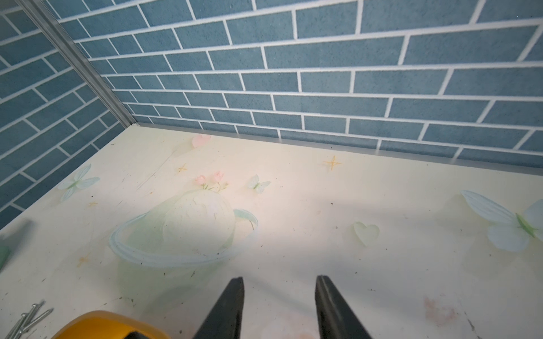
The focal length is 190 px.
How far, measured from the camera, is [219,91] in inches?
17.71

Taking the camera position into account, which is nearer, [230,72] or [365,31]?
[365,31]

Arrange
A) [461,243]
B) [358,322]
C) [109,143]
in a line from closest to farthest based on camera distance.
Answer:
1. [358,322]
2. [461,243]
3. [109,143]

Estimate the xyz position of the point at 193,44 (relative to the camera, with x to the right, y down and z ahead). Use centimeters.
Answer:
(-16.3, -24.8, 38.5)

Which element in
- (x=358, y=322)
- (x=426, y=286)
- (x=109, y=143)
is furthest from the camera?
(x=109, y=143)

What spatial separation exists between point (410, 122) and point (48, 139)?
2.735ft

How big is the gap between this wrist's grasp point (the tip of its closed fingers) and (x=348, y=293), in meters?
0.19

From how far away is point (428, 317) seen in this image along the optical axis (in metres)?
0.21

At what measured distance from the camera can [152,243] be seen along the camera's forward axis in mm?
329

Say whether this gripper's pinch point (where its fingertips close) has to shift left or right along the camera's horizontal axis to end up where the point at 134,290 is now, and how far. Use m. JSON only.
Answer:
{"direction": "left", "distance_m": 0.208}

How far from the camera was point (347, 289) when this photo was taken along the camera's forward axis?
0.779 feet

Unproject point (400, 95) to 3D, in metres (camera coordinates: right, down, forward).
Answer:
(0.201, -0.119, 0.304)

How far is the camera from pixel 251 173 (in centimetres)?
39.5

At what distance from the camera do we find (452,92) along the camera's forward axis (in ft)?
0.90

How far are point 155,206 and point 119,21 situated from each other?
0.37 metres

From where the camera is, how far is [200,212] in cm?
35.3

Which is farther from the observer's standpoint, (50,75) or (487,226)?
(50,75)

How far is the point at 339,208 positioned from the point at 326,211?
2.2cm

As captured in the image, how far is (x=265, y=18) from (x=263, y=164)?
23.5 centimetres

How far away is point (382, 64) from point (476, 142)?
7.83 inches

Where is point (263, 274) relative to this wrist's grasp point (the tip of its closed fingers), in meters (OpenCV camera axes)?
(-0.015, 0.078, 0.170)

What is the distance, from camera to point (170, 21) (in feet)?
1.20

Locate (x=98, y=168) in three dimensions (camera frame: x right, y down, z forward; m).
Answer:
(-0.468, -0.018, 0.507)

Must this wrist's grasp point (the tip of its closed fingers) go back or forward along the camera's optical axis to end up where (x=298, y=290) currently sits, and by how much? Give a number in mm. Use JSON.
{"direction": "forward", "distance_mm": 150}

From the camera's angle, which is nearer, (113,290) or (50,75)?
(113,290)

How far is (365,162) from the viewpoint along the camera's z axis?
0.36m

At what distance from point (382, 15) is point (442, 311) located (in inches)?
13.33
